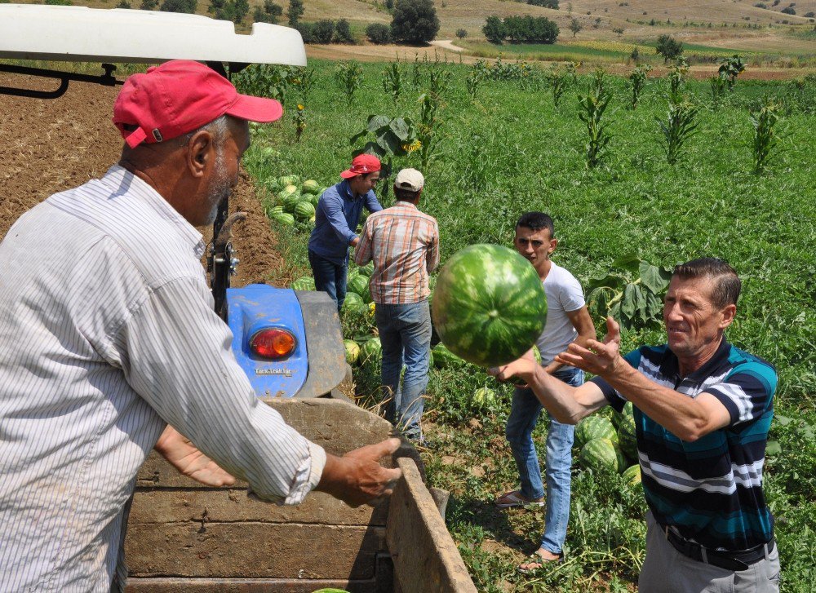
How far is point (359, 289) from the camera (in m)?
7.961
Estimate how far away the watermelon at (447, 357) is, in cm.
662.1
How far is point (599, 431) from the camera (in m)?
5.285
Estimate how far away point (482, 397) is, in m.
5.793
